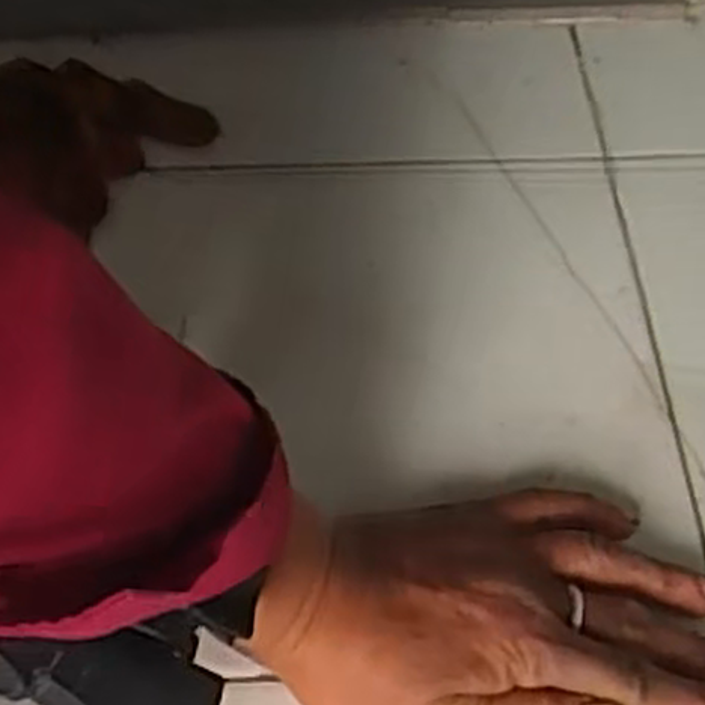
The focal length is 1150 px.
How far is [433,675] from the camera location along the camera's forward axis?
37.1 centimetres

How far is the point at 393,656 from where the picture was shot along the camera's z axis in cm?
37.3

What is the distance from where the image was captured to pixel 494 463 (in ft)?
1.51

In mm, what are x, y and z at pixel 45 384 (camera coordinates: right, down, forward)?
(-75, 8, 282)

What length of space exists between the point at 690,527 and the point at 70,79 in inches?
13.95

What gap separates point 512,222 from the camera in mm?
535

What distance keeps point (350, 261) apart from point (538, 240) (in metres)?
0.09

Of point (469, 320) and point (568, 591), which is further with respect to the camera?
point (469, 320)

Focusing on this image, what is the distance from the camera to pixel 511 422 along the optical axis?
0.47 m

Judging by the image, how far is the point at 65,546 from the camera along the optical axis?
0.30m

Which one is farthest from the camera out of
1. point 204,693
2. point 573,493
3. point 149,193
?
point 149,193

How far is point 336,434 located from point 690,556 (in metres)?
0.14

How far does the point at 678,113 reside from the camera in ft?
2.07

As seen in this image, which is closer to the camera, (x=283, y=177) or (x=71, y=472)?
(x=71, y=472)

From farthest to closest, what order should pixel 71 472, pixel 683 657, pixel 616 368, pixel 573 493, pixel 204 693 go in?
pixel 616 368 > pixel 573 493 > pixel 683 657 > pixel 204 693 > pixel 71 472

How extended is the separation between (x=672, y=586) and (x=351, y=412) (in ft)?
0.47

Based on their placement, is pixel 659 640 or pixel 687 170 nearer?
pixel 659 640

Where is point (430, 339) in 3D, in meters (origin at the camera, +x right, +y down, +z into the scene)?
(0.034, -0.006, 0.502)

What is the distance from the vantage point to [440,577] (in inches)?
15.34

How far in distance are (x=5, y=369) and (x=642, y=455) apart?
27.9cm

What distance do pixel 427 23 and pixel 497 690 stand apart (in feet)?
1.20

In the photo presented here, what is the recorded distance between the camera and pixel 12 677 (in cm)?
33.2

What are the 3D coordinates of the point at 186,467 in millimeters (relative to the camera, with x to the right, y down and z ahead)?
(-47, 32, 325)
